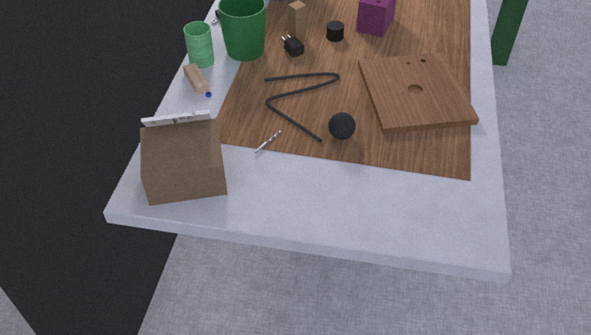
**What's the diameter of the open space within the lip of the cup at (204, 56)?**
4.4 cm

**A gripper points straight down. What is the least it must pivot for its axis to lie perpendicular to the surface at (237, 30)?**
88°

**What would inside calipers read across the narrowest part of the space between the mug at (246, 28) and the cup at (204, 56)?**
2.0 cm

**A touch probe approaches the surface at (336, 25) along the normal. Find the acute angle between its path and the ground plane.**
90°

